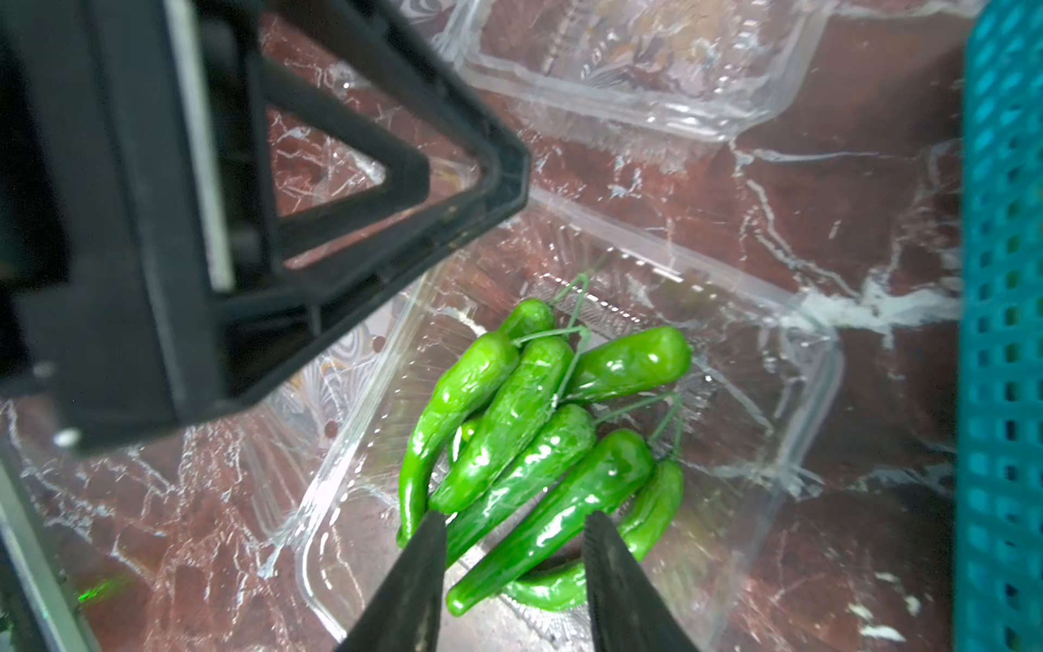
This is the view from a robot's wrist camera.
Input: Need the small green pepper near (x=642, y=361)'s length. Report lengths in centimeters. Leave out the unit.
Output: 5.2
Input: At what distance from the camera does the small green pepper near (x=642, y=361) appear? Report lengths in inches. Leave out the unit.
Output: 6.0
